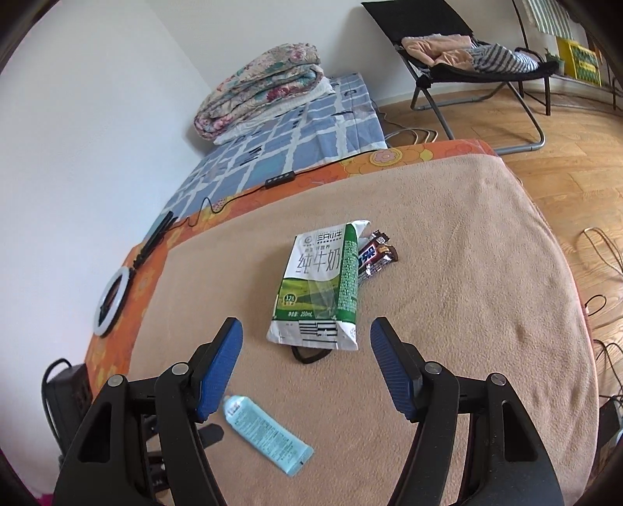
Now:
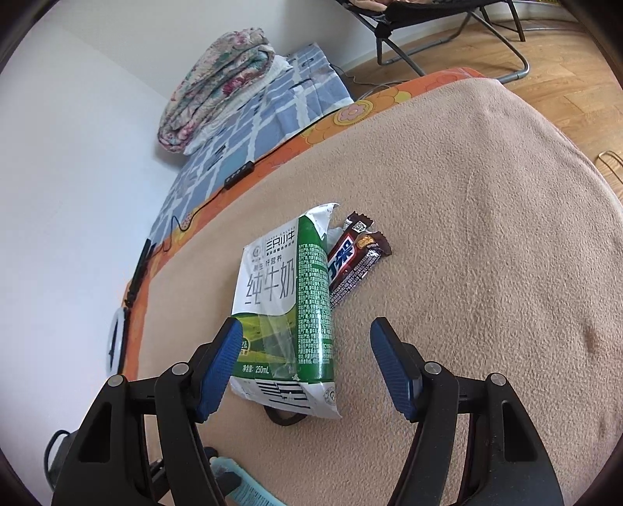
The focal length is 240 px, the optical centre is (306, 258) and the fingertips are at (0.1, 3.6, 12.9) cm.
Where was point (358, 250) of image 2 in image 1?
[378, 253]
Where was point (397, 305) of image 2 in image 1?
[397, 290]
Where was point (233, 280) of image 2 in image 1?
[281, 256]
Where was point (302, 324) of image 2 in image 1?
[342, 286]
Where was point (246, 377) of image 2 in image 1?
[291, 319]
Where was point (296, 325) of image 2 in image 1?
[338, 286]
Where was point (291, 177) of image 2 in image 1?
[332, 195]
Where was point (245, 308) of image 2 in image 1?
[295, 274]
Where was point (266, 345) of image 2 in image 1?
[312, 298]
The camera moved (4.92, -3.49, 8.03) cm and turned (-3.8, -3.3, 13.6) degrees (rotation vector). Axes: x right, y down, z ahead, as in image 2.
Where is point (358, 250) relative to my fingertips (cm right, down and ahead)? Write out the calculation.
In image 1: (378, 253)
Lens distortion: small
Corrected for the turn = (378, 253) rotated by (3.8, 3.3, -13.6) degrees = (388, 218)
Shift in y = 218 - 250 = -32 px
Pixels from centre = 218 - 258 = -40 px
Depth = (focal length * move down - pixels from centre * move ahead) / shift = (240 * (-3.49) - (-40) * 8.03) / (-32) = (-837.6 - (-321.2)) / (-32) = -516.4 / (-32) = 16.1 cm
Right of the camera = (x - centre x) * depth / focal length = (358 - 306) * 16.1 / 240 = 3.5 cm
Down from the camera = (y - centre y) * depth / focal length = (250 - 258) * 16.1 / 240 = -0.5 cm
Offset = (right, down, depth) - fingertips = (3.5, -0.5, 16.1) - (0.1, 3.6, 12.9) = (3.4, -4.1, 3.2) cm
Is that point where the fingertips would close? no
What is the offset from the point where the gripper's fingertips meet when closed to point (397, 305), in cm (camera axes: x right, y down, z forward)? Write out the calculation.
In image 1: (397, 290)
Lens distortion: small
Corrected for the turn = (397, 290) rotated by (3.8, 3.3, -13.6) degrees = (416, 250)
Shift in y = 250 - 305 = -55 px
Pixels from centre = 250 - 258 = -8 px
Depth = (focal length * move down - pixels from centre * move ahead) / shift = (240 * (-3.49) - (-8) * 8.03) / (-55) = (-837.6 - (-64.24)) / (-55) = -773.36 / (-55) = 14.1 cm
Right of the camera ~ 5.7 cm
Down from the camera ~ 2.9 cm
Offset = (right, down, depth) - fingertips = (5.7, 2.9, 14.1) - (0.1, 3.6, 12.9) = (5.6, -0.7, 1.2) cm
Is that point where the fingertips would close? no
